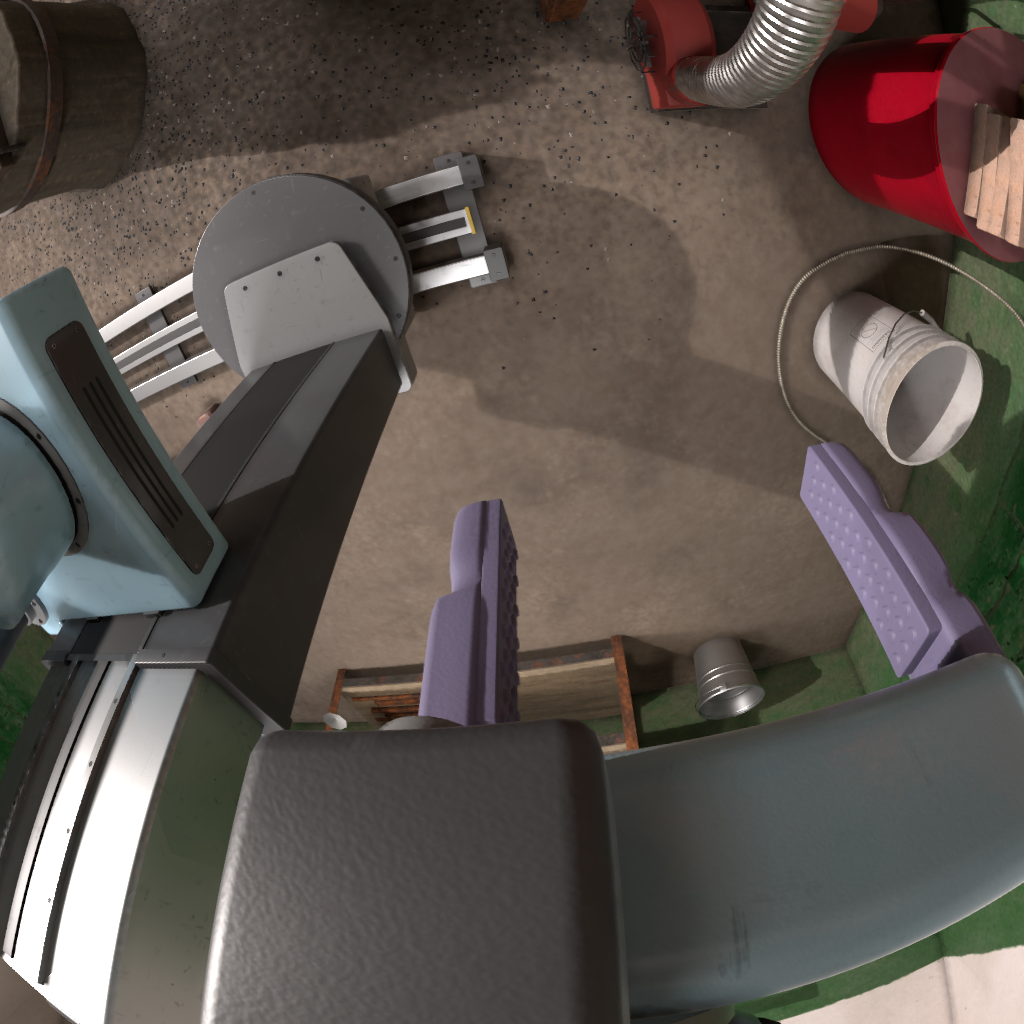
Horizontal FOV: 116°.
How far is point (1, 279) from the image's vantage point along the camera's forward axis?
2.759 feet

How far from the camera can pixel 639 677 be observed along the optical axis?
2.07 meters

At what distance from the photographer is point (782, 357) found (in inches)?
43.85

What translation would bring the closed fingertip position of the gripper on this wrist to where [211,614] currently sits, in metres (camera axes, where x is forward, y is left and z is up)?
(0.239, 0.246, -0.082)

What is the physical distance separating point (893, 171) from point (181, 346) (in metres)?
1.64

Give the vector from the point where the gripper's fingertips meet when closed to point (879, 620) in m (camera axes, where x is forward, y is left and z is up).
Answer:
(-0.040, -0.071, -0.019)

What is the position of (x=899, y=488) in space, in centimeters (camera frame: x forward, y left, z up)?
(138.2, -133.4, 8.1)

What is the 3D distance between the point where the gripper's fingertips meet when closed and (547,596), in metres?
1.61

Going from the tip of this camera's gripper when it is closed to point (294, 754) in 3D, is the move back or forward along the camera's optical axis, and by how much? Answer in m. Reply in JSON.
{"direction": "back", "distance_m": 0.082}

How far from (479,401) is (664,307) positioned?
49.7 cm

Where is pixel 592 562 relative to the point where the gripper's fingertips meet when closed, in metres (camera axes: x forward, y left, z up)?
(1.468, -0.256, -0.158)

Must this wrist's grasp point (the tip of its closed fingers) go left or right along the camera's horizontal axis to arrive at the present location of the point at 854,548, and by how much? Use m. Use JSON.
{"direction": "right", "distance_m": 0.071}

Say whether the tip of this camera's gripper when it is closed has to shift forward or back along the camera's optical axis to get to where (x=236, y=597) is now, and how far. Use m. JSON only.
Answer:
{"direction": "forward", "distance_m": 0.251}

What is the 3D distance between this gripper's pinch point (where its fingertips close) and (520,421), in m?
1.16

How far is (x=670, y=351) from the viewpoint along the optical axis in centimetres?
112.1

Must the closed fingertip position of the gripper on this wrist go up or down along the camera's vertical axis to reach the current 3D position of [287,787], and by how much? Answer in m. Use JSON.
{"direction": "down", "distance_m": 0.020}

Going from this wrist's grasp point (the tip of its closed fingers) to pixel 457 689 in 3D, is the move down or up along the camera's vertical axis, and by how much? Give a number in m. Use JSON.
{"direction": "down", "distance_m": 0.026}

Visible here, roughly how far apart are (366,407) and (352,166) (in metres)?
0.58

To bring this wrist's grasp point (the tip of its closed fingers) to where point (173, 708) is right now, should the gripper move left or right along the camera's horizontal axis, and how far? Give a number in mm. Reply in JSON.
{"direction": "left", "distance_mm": 251}

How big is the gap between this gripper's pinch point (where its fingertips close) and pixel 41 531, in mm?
357
